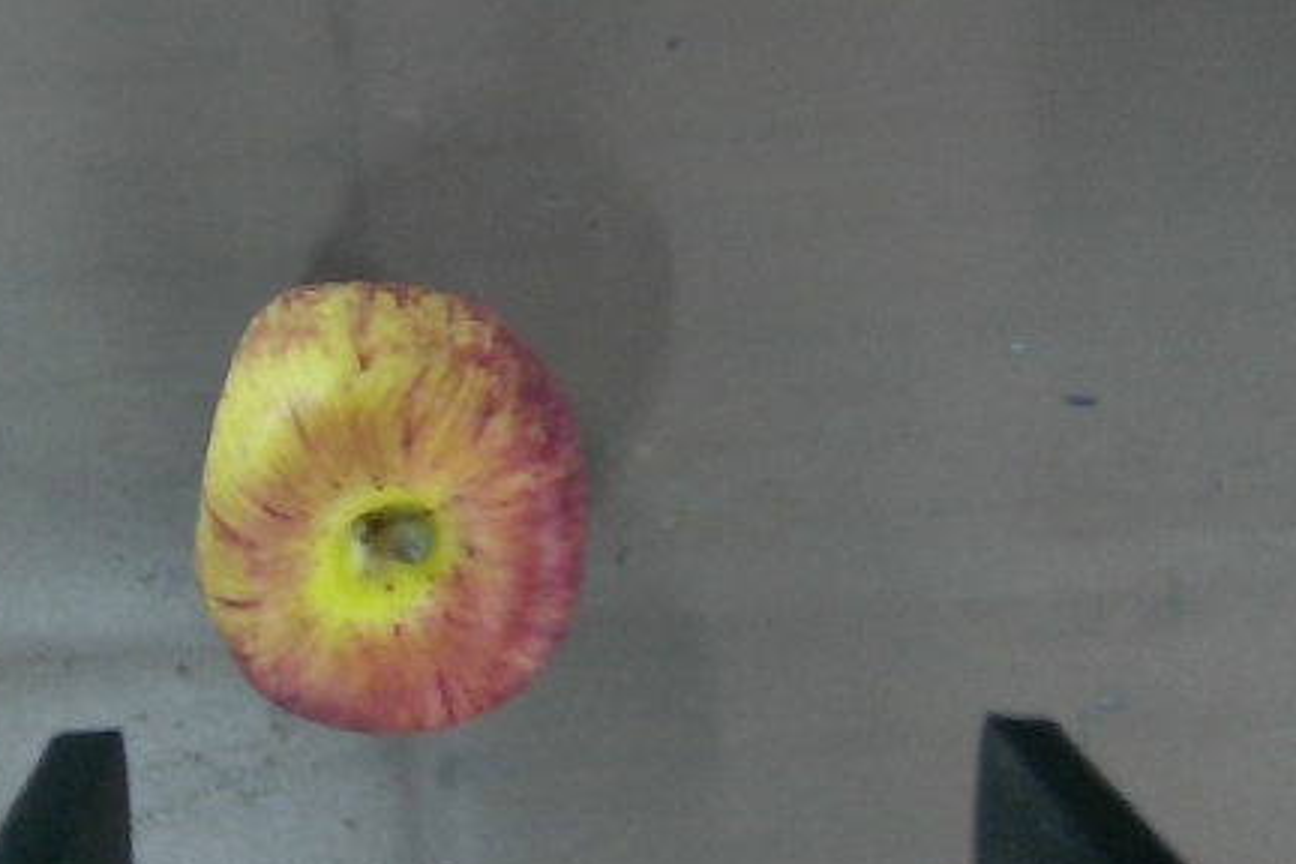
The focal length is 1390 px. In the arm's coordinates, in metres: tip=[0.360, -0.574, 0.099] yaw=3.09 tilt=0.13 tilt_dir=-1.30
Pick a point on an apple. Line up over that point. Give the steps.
Apple: at (391, 520)
Spot straight below the gripper: (539, 679)
Error right in the image: about -0.020 m
Error up in the image: about 0.023 m
Image right, in the arm's axes = (cos(yaw), sin(yaw)) = (cos(3.09), sin(3.09)) = (-0.999, 0.052)
Image up, in the arm's axes = (-sin(yaw), cos(yaw)) = (-0.052, -0.999)
Move = error right * image right + error up * image up = -0.020 * (-0.999, 0.052) + 0.023 * (-0.052, -0.999) = (0.019, -0.024) m
New position = tip + move = (0.360, -0.574) + (0.019, -0.024) = (0.379, -0.598) m
Distance to move = sqrt(0.019^2 + (-0.024)^2) = 0.031 m
Lined up to begin with (within 0.02 m)? 0.031 >= 0.02, so no
